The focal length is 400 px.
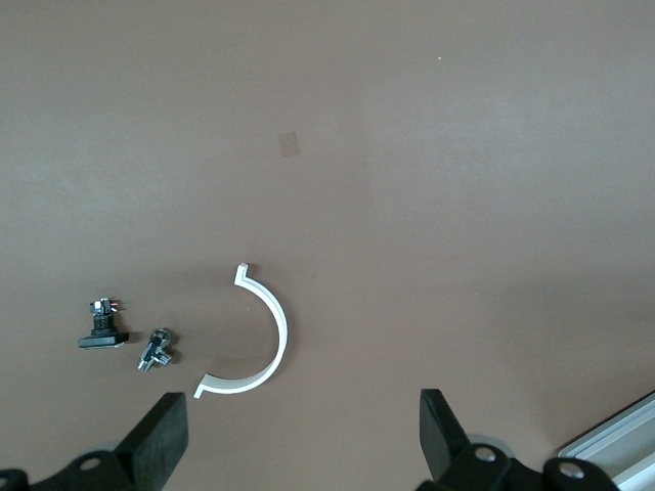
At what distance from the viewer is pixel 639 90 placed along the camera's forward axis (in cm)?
49.0

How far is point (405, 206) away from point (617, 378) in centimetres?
38.2

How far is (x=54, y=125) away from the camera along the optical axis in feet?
1.666

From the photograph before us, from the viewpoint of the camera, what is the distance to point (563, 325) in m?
0.535

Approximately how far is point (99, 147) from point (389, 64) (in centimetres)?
38.6

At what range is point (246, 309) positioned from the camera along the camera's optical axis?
1.767ft

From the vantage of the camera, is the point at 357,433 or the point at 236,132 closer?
the point at 236,132

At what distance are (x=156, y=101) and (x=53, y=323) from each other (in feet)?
1.103

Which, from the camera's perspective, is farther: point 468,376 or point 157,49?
point 468,376

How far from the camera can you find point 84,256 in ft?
1.744

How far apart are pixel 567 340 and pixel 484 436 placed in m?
0.178

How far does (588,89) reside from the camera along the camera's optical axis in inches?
19.33

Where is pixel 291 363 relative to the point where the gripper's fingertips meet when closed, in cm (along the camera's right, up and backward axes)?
(-4.4, -9.5, -38.4)

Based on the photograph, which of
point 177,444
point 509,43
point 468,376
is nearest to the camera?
point 177,444

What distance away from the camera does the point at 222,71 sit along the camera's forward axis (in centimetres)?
49.5

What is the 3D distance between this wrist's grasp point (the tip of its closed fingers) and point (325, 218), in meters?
0.370

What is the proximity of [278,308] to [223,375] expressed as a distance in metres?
0.130

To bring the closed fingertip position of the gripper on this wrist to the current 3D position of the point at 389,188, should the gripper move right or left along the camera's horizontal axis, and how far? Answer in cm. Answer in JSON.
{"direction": "right", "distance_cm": 8.6}

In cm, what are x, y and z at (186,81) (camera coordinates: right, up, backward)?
(-18.2, 21.3, -49.8)

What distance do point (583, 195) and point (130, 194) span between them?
1.941 feet

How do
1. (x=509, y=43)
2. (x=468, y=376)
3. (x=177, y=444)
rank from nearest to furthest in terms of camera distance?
(x=177, y=444)
(x=509, y=43)
(x=468, y=376)

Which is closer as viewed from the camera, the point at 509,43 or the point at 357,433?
the point at 509,43

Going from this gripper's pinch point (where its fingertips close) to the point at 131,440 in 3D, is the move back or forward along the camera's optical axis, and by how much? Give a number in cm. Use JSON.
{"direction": "back", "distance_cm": 4.8}

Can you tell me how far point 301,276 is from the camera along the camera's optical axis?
531 millimetres

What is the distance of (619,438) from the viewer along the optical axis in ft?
1.721

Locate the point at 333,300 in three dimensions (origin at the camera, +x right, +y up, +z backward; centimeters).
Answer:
(0.3, -6.8, -53.5)

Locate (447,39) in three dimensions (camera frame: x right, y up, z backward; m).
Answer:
(0.144, 0.260, -0.486)
